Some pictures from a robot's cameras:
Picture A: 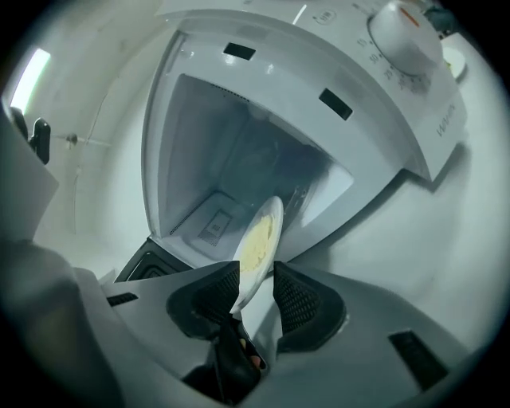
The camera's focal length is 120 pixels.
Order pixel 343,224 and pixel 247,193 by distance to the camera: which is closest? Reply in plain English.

Pixel 343,224, I think.

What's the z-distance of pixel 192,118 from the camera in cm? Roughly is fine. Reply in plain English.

I'd estimate 12 cm.

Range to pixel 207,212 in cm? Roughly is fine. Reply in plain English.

35 cm from the camera.

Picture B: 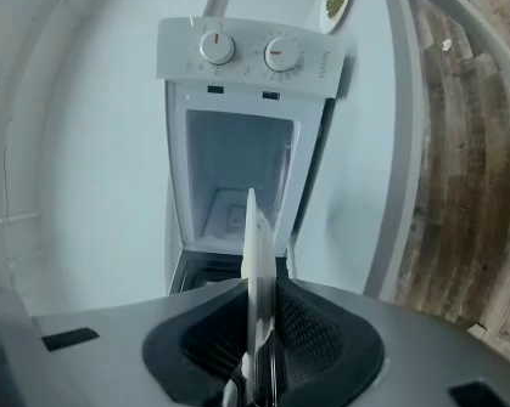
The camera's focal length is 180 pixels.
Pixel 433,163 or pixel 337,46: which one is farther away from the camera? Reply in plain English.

Pixel 433,163, I'd say.

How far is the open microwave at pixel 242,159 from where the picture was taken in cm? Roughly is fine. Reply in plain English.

56 cm from the camera.

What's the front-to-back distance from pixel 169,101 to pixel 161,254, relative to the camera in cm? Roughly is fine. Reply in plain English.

Pixel 161,254 is 122 cm farther back.

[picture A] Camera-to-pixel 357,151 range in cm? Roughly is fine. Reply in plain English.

Close to 7 cm.

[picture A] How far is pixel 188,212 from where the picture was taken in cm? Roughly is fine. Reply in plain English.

Around 29 cm.

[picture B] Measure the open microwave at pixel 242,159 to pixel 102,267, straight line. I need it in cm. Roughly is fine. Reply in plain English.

Straight line: 180 cm.

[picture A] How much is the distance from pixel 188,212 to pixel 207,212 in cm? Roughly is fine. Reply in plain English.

Estimated: 6 cm.

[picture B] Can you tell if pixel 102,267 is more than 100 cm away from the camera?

Yes

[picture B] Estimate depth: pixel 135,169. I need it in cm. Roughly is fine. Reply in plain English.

About 135 cm from the camera.

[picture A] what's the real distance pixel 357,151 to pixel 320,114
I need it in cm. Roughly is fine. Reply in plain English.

They're about 4 cm apart.

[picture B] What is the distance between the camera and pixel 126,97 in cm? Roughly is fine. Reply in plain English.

Estimated at 126 cm.

